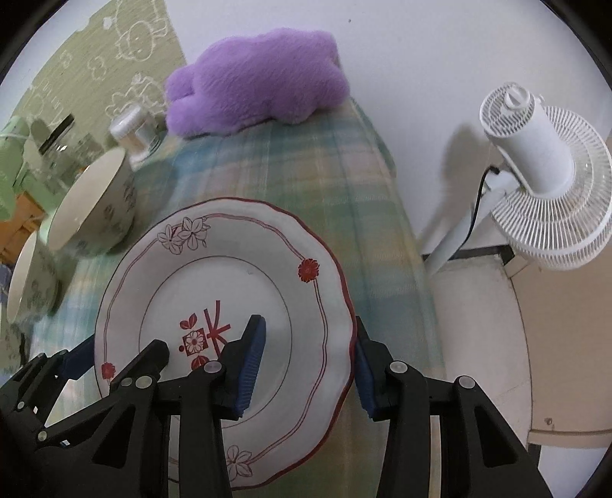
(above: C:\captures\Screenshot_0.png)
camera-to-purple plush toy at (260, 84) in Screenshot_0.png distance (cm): 18.9
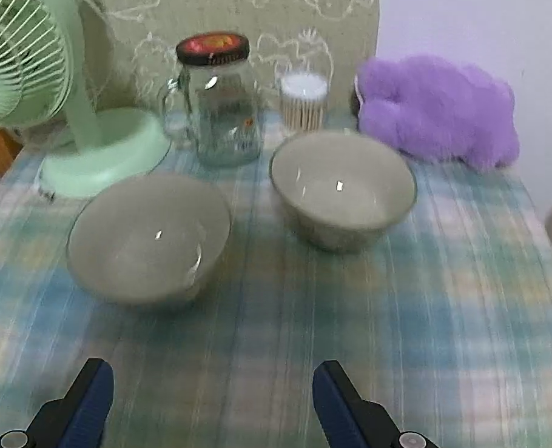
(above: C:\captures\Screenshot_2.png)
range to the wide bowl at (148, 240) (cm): 31.3
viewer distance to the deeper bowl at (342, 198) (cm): 35.7
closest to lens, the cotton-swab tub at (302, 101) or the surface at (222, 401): surface at (222, 401)
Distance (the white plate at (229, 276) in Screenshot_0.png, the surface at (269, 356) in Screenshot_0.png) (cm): 5.6
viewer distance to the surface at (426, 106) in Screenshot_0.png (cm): 29.1
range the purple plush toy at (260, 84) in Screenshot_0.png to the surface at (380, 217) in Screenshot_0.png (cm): 18.3
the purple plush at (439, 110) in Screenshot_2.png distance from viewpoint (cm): 39.0
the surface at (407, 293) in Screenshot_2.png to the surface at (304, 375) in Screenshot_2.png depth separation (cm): 5.0
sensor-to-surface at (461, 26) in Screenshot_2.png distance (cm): 38.6
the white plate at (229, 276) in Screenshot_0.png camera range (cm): 14.5
